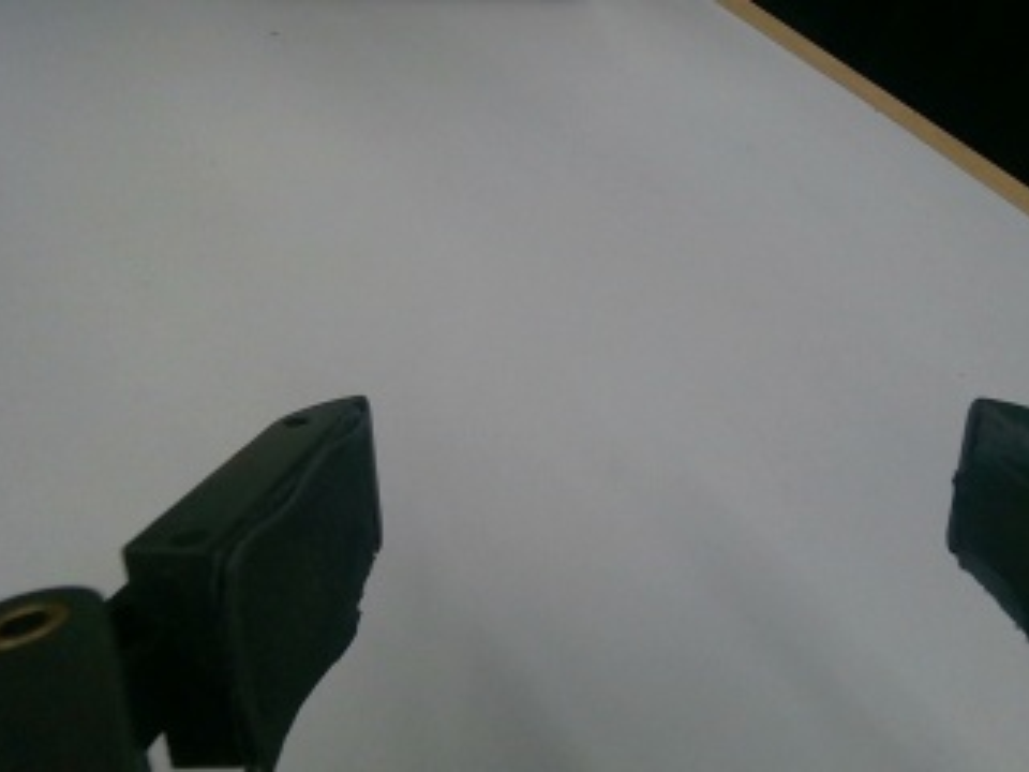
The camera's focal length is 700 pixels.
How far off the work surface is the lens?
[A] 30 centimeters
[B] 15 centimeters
B
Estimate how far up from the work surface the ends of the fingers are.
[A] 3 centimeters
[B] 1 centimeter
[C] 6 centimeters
C
